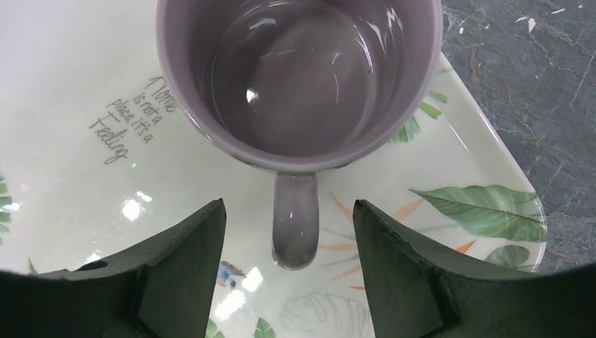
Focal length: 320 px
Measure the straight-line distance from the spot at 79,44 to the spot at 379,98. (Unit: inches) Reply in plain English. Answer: Straight line: 6.8 inches.
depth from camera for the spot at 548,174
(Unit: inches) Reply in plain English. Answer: Approximately 7.8 inches.
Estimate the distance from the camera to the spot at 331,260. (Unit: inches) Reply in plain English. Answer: Maybe 7.5 inches.
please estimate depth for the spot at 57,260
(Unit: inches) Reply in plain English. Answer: Looks like 7.3 inches.
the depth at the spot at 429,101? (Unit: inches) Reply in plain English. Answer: Roughly 7.4 inches from the viewpoint.
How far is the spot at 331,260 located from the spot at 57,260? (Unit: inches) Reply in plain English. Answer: Approximately 6.5 inches.
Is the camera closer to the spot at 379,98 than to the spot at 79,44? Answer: yes
